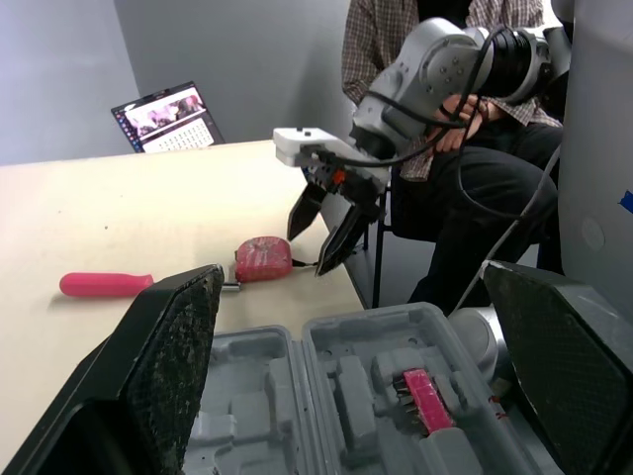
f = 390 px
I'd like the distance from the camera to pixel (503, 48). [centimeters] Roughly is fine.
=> Around 33 centimeters.
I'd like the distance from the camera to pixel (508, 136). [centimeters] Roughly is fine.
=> Around 100 centimeters.
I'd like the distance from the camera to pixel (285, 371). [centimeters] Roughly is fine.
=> Around 27 centimeters.
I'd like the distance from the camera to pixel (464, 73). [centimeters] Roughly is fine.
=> Around 33 centimeters.
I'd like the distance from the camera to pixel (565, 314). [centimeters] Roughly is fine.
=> Around 7 centimeters.
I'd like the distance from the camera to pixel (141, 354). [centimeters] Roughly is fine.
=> Around 6 centimeters.
